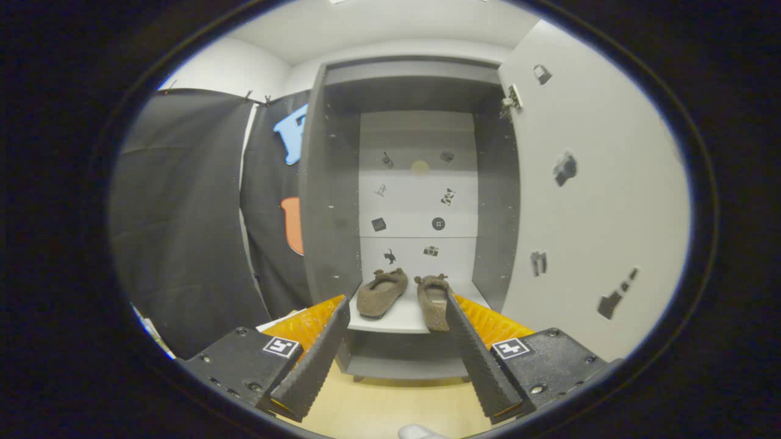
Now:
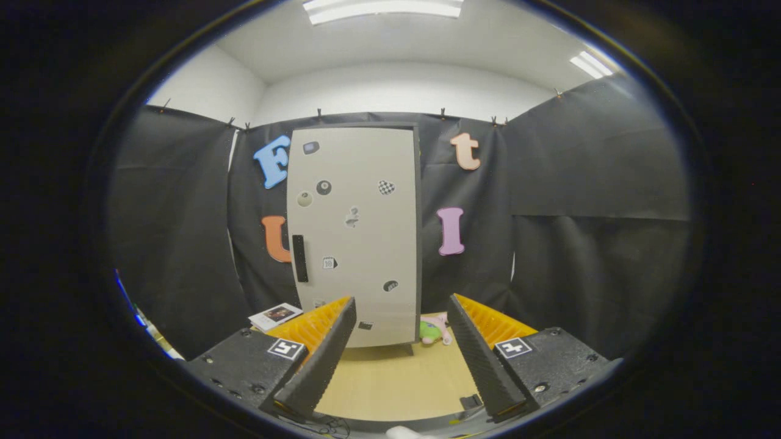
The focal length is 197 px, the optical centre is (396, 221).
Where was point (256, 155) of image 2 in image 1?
[277, 127]
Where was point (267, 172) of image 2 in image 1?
[289, 145]
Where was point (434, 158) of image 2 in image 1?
hidden
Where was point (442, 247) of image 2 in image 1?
hidden
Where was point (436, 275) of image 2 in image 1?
hidden
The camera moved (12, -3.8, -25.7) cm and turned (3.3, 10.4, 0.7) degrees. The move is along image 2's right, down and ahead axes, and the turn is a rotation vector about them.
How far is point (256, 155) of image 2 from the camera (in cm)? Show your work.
In image 1: (277, 127)
Lens distortion: too large to triangulate
Estimated depth ~ 94.1 cm
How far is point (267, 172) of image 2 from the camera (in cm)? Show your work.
In image 1: (289, 145)
Lens distortion: too large to triangulate
Estimated depth ~ 95.4 cm
